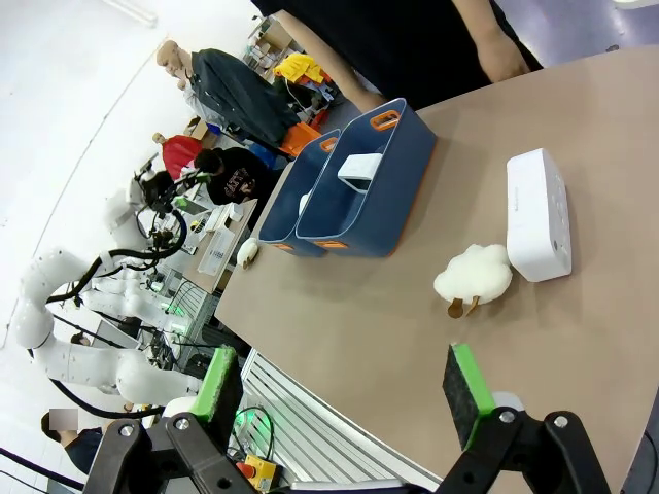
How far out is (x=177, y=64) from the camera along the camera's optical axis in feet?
6.114

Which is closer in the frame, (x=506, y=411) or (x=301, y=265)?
(x=506, y=411)

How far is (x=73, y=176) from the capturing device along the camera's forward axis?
3640mm

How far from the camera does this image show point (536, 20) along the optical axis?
1.727 m

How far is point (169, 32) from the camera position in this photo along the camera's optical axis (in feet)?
12.824

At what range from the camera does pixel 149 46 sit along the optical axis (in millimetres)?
3912

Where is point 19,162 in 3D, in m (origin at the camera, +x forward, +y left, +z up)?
(3.236, 3.719, 1.103)

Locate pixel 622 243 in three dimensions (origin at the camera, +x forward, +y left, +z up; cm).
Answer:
(28.6, -28.7, 1.1)

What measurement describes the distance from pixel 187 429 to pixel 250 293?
949 mm

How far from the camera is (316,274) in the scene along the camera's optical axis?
2.495 feet

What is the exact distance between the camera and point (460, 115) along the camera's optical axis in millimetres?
601

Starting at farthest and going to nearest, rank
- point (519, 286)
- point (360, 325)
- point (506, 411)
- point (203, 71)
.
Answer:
point (203, 71) → point (360, 325) → point (519, 286) → point (506, 411)

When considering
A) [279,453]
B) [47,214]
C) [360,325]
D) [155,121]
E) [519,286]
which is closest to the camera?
[519,286]

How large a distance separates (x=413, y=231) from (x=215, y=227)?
6.696 feet

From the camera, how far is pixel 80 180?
12.137 feet

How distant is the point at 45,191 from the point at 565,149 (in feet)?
15.825

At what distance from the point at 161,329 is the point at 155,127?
319.4 cm

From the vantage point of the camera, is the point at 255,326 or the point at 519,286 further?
the point at 255,326

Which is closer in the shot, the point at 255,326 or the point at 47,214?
the point at 255,326

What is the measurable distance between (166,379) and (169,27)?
4726 millimetres

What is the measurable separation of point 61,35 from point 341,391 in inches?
209.62

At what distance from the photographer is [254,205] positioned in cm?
217.5

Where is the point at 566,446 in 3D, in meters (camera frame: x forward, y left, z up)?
(0.074, -0.061, -0.050)
